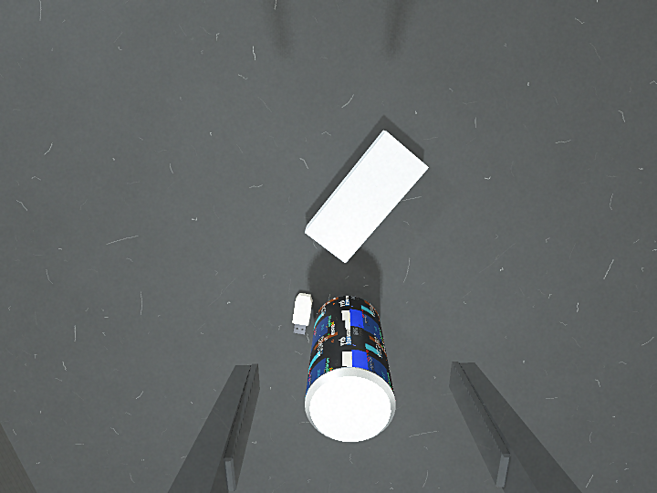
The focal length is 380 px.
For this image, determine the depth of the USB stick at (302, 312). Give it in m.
0.378 m

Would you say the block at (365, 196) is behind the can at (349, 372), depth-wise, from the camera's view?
yes

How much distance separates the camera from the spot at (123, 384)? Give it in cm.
42.3 cm

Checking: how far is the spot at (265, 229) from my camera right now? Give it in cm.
36.0 cm

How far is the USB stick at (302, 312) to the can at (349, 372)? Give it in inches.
4.8 in

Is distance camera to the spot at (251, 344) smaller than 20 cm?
no

